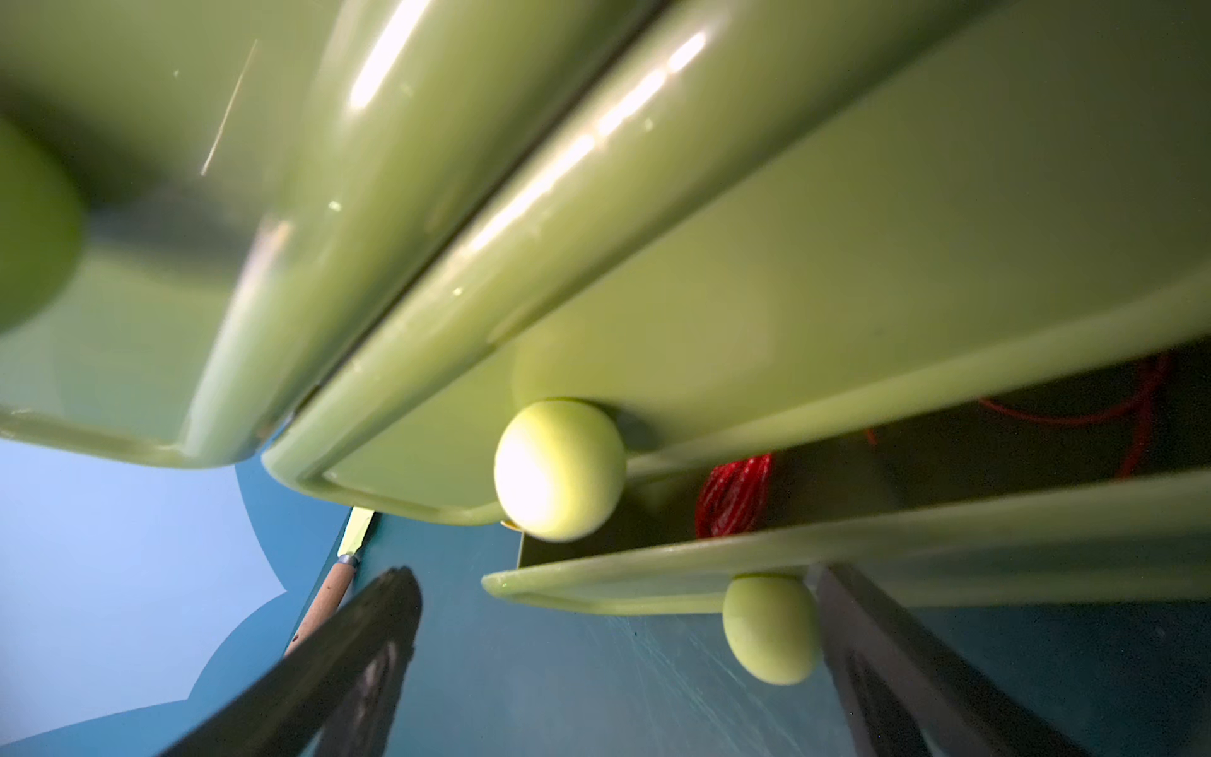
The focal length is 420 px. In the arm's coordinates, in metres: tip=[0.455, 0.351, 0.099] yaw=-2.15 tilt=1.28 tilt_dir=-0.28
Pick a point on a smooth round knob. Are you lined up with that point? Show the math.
Smooth round knob: at (770, 629)
Spot straight below the gripper: (780, 649)
Error right in the image ≈ 0.023 m (measured in the arm's xy plane; from this camera angle, the point appears left of the landing spot)
Error up in the image ≈ -0.004 m
Image right, in the arm's axes = (cos(yaw), sin(yaw)) = (cos(-2.15), sin(-2.15)) = (-0.547, -0.837)
Image up, in the arm's axes = (-sin(yaw), cos(yaw)) = (0.837, -0.547)
Move = error right · image right + error up · image up = 0.023 · (-0.547, -0.837) + (-0.004) · (0.837, -0.547) = (-0.016, -0.017) m
Target = tip + move = (0.455, 0.351) + (-0.016, -0.017) = (0.439, 0.334) m
Distance to move = √((-0.016)² + (-0.017)²) = 0.023 m
Lined up (within 0.02 m)? 0.023 ≥ 0.02, so no
